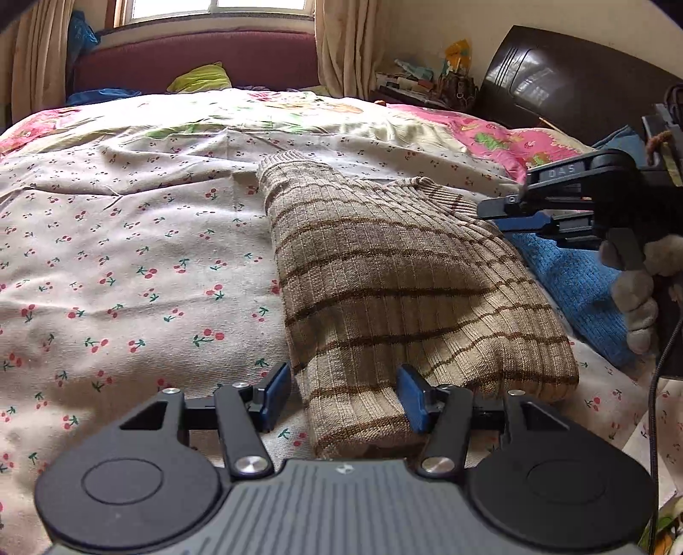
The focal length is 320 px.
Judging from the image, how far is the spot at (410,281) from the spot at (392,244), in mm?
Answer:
About 27 mm apart.
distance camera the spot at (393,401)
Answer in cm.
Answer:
Roughly 14.7 cm from the viewpoint.
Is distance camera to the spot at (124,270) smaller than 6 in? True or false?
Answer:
False
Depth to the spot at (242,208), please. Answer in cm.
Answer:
Depth: 29.6 cm.
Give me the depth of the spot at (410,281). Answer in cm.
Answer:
Depth: 18.6 cm.
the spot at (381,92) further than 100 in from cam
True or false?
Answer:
False
